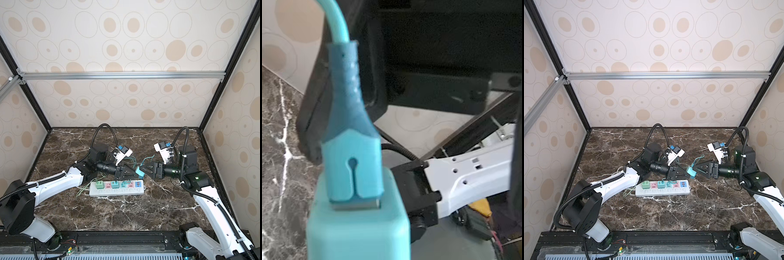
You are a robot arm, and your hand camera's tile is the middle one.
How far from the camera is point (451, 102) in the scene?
0.15m

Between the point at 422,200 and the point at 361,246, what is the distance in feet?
1.03

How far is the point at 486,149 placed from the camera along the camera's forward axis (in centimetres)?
41.2

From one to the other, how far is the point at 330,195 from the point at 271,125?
42.9cm

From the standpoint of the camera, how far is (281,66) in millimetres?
622

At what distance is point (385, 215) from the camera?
0.236 feet

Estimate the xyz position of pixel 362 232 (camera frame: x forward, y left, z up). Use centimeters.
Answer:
(6.9, 0.7, -2.3)

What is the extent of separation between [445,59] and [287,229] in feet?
1.05

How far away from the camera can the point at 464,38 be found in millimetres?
140

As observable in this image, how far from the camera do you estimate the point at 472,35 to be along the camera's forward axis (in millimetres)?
138

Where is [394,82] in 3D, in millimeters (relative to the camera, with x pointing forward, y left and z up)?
(158, 0, 23)

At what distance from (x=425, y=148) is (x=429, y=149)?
12 mm

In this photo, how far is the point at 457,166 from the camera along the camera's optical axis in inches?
15.68

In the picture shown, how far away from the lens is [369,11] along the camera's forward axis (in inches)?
4.99

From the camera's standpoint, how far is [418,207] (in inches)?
14.59

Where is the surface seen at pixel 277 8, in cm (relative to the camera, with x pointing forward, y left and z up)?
(55.1, 22.2, 21.9)
